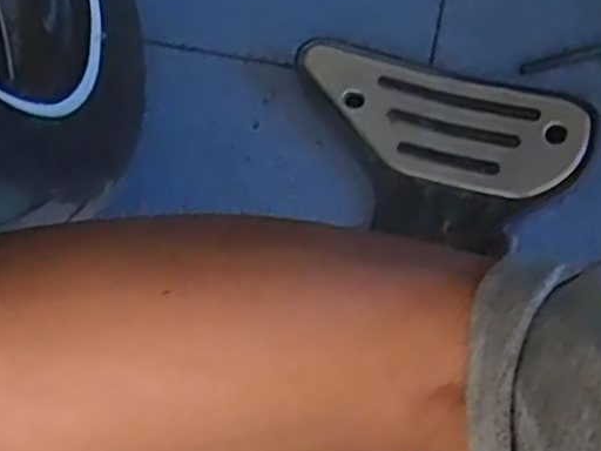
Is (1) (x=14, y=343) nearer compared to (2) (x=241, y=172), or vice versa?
(1) (x=14, y=343)

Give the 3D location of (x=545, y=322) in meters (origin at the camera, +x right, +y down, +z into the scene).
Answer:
(0.063, 0.025, 0.204)

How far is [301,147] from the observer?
73.2 centimetres

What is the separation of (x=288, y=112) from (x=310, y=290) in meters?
0.537

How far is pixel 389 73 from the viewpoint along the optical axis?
0.745 meters

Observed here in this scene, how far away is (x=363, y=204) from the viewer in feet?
2.304

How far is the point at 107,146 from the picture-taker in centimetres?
64.2

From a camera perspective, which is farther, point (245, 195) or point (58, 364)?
point (245, 195)

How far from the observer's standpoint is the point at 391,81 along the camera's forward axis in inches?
29.14

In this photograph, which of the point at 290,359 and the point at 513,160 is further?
the point at 513,160

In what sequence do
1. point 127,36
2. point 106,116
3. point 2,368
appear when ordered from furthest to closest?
point 127,36
point 106,116
point 2,368

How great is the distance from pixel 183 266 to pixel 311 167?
50.3 centimetres

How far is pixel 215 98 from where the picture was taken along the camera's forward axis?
2.532 feet

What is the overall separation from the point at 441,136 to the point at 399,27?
15.3cm

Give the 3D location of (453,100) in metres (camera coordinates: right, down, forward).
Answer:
(0.139, -0.114, 0.723)

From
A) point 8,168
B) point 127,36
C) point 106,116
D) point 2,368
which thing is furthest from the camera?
point 127,36

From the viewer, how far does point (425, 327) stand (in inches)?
8.72

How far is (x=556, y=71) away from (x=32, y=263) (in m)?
0.626

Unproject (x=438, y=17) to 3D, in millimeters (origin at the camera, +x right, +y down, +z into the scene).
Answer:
(137, -207, 789)

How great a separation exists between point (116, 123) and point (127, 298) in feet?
1.536

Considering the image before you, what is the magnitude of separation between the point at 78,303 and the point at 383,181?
50.3 cm

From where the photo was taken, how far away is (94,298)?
0.224 meters

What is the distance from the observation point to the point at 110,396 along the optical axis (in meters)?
0.223
